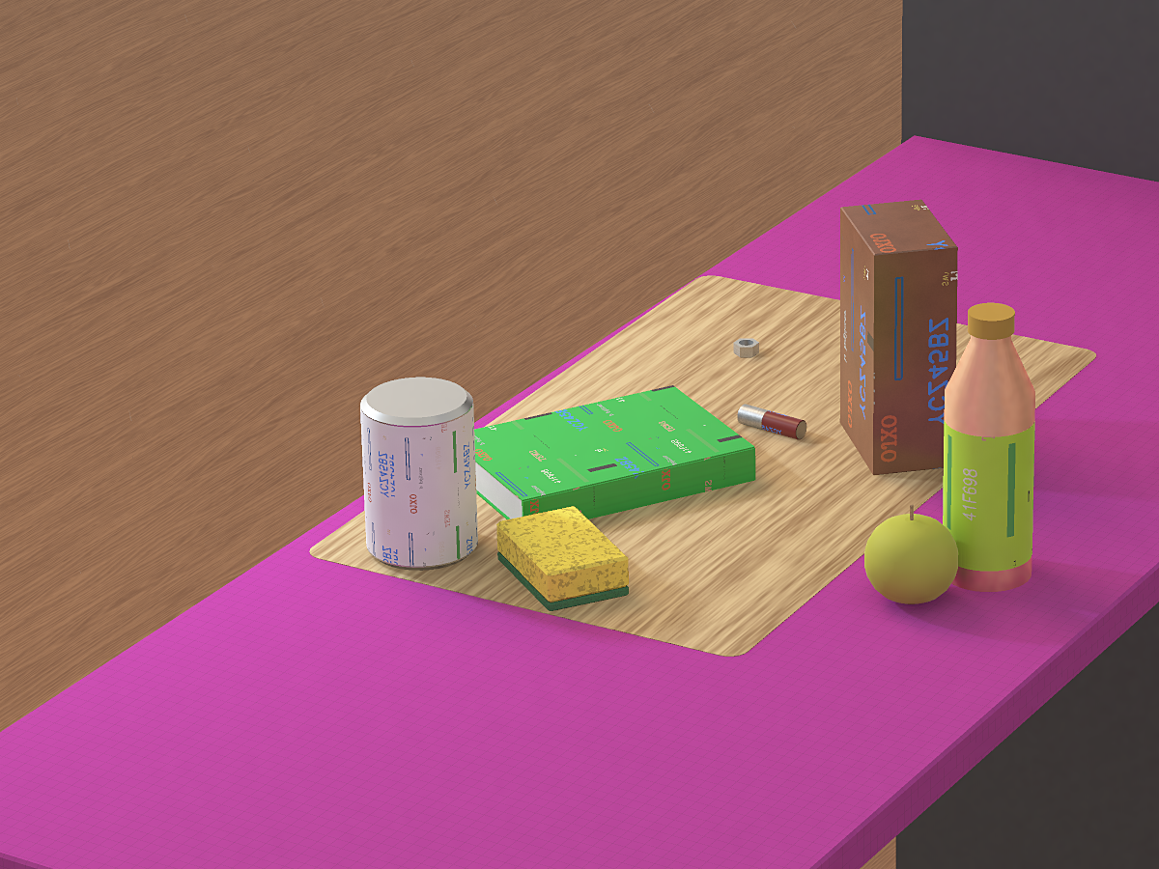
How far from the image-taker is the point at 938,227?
3.15 metres

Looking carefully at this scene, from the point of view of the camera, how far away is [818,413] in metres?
3.27

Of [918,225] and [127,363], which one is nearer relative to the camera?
[918,225]

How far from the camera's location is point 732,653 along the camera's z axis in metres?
2.93

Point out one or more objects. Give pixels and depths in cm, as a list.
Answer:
- can (419, 473): 302.0 cm
- nut (746, 348): 336.1 cm

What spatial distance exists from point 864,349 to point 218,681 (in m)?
0.53

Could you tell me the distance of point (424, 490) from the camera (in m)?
3.03

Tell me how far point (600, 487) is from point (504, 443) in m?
0.09

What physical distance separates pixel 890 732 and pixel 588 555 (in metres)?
0.27

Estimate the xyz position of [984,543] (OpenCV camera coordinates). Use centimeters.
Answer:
(26.1, 7.0, 299.3)

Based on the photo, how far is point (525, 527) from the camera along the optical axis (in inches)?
119.86

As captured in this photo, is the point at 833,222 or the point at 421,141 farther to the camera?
the point at 421,141

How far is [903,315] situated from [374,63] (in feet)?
10.34

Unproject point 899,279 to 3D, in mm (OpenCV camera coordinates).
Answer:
(215, -104, 3118)

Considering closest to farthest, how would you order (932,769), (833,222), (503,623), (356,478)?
1. (932,769)
2. (503,623)
3. (833,222)
4. (356,478)

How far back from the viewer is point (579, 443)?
3.17 m

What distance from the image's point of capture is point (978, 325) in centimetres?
294.9

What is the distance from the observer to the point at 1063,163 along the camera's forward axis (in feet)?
12.17
